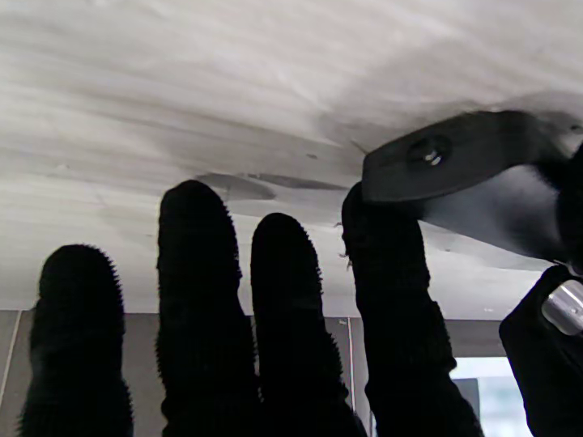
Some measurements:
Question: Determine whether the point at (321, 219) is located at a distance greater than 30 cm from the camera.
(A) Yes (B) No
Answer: B

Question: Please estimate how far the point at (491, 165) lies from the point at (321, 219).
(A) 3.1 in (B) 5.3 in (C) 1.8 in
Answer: A

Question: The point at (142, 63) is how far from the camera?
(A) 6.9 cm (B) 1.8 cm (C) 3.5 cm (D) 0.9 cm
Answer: A

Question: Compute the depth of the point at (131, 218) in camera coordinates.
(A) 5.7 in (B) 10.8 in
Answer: A

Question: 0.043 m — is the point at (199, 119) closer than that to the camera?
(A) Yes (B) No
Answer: B

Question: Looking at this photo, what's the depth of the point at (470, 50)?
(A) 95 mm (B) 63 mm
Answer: B

